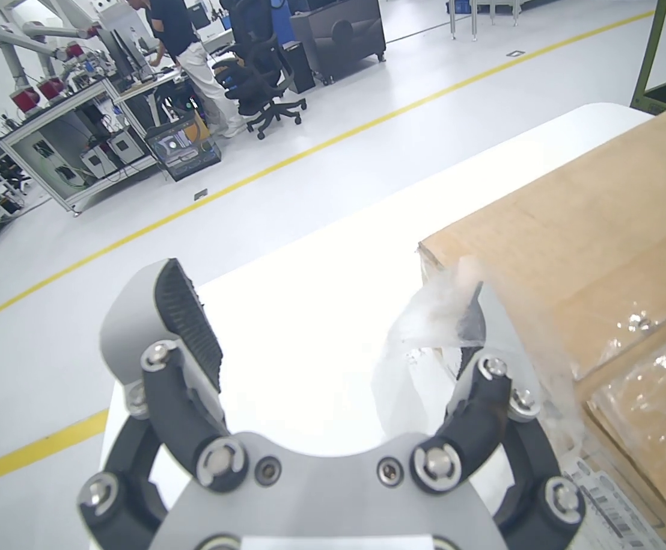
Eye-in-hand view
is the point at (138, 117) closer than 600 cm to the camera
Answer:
yep
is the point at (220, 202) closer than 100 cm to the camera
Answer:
nope
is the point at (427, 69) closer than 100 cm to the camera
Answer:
nope
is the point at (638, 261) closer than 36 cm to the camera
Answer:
yep
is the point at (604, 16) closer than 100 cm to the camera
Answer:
nope
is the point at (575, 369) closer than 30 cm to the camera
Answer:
yep
